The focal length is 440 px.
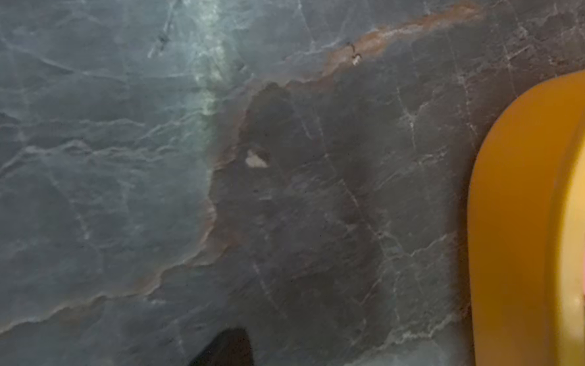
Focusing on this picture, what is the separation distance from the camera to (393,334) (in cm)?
14.4

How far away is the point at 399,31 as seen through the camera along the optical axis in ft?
0.431

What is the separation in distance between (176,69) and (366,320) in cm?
8.8

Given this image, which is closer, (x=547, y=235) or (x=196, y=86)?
(x=547, y=235)

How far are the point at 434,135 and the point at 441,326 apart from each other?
5.7 cm

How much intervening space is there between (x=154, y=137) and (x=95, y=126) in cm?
1.4

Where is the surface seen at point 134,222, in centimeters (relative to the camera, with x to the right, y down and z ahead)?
(-3.9, 0.8, 13.5)

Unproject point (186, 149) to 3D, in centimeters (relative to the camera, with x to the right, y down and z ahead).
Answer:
(-2.7, -1.0, 13.4)

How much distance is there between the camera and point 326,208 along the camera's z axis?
0.138 metres

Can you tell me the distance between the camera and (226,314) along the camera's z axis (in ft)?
0.459

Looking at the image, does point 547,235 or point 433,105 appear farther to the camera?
point 433,105

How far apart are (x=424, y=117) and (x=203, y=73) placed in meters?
0.066

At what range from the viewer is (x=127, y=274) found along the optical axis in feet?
0.450

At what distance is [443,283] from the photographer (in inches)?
5.63

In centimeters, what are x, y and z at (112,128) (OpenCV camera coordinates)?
(-4.5, -1.5, 13.2)

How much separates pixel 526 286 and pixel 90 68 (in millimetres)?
119

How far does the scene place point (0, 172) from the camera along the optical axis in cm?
13.2

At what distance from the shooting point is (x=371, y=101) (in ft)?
0.440

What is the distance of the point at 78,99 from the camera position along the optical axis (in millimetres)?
130

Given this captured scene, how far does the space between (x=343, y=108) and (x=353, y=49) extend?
1.7 centimetres
